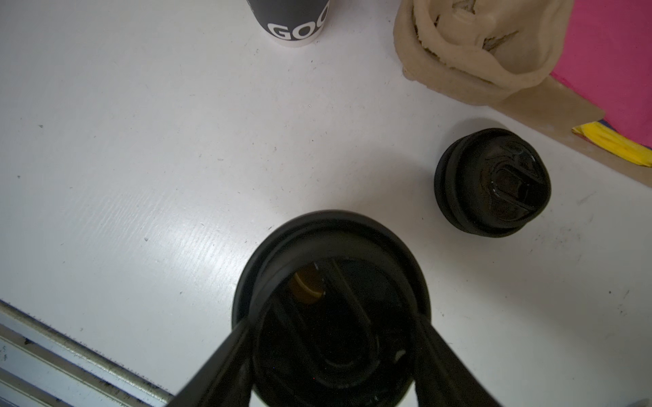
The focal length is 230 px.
**Is the separation between the loose black lid at (493, 182) and the camera under 7cm? Answer yes or no.**
No

**depth from camera for the spot at pixel (79, 254)**
~19.3cm

**Identify whichever of the spot at pixel (502, 305) and the spot at pixel (460, 182) lies farther from the camera.**
The spot at pixel (502, 305)

**Report the depth value at the spot at pixel (171, 118).**
~20.0cm

**Camera-to-spot at pixel (206, 73) range?**
~20.2cm

**What depth does the camera see the spot at pixel (227, 40) at?**
~20.4cm

**Camera-to-spot at pixel (245, 100) range?**
~20.5cm

